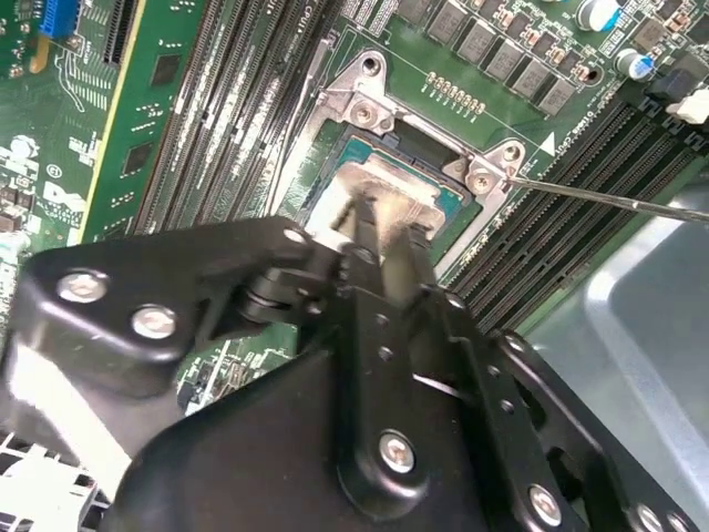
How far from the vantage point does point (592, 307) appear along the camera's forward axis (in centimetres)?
17.5

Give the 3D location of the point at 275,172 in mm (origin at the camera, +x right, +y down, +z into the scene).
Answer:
(-27, -32, 155)

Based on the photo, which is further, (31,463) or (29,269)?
(31,463)

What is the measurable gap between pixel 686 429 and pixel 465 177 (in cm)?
10.0

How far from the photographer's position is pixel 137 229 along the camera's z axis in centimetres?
16.6

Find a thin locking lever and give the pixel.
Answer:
(598, 196)

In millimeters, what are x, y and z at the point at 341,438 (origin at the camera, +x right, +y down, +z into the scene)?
(-2, 26, 66)

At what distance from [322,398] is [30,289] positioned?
46mm

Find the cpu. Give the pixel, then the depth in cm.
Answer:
[382, 177], 14.9 cm

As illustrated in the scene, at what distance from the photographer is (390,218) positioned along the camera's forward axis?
15.8 cm

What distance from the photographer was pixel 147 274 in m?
0.074

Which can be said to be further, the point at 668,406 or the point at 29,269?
the point at 668,406

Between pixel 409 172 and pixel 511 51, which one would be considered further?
pixel 409 172

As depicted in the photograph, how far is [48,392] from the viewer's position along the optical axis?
6.0 cm

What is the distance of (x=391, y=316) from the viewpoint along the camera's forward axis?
0.095m

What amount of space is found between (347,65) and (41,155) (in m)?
0.113

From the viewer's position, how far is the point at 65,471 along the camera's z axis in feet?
0.772

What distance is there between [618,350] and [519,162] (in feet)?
0.252

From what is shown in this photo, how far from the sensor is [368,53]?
132mm
